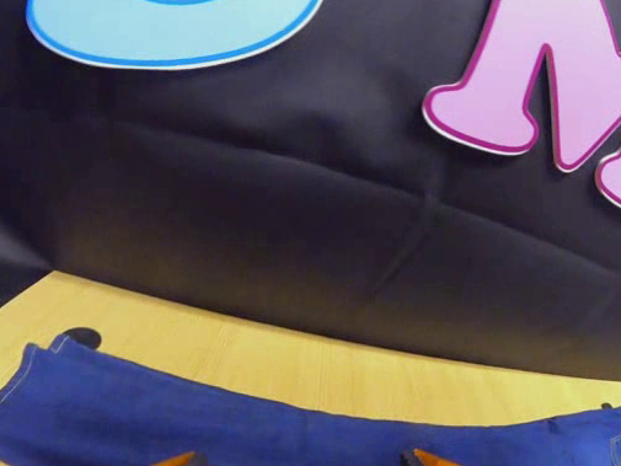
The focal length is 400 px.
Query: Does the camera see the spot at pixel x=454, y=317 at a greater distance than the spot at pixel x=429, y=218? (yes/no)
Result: yes
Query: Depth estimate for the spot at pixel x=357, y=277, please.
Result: roughly 44cm
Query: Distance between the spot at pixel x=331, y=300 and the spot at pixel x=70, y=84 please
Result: roughly 40cm
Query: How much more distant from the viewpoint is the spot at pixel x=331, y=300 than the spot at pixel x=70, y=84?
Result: roughly 15cm
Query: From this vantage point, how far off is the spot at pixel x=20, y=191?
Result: roughly 39cm
